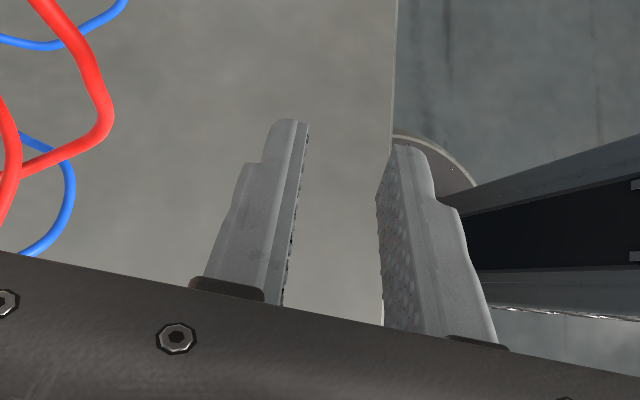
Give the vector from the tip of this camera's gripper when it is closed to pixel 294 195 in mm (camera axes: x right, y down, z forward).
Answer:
(-13, 11, -39)

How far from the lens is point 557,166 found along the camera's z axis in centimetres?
69.6

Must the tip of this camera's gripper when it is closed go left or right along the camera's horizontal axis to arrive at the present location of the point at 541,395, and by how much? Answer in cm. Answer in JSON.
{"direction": "right", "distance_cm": 2.1}

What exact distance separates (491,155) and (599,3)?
697mm

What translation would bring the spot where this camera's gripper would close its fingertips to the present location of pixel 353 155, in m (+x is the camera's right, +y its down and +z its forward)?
(0.021, -0.026, 0.269)

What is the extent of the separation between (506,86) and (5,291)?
157.6 cm

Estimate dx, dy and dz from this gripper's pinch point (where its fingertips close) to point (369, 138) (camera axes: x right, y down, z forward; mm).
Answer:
(35, -41, 276)

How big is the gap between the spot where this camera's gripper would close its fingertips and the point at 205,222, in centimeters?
24.9

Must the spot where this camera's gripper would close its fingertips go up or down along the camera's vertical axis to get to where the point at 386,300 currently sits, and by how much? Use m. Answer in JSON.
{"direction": "down", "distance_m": 0.035}

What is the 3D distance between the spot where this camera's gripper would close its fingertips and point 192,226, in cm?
25.0

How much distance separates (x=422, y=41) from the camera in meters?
1.424

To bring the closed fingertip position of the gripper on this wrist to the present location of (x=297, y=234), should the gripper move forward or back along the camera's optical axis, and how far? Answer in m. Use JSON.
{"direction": "forward", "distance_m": 0.246}

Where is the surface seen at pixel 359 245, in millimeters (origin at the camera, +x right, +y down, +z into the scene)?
(33, 38, 410)

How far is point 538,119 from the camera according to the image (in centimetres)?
148.9

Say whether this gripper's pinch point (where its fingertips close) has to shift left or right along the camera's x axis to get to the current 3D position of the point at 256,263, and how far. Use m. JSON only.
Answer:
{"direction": "left", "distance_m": 0.019}

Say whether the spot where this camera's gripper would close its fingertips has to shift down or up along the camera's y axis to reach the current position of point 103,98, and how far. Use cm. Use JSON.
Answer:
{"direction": "up", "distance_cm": 2.3}

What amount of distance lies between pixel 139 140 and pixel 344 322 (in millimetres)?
346

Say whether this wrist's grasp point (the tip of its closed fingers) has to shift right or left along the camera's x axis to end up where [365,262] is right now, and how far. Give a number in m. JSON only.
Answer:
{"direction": "right", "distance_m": 0.030}

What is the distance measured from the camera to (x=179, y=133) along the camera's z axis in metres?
0.386

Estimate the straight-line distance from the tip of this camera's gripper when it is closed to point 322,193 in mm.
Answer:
257
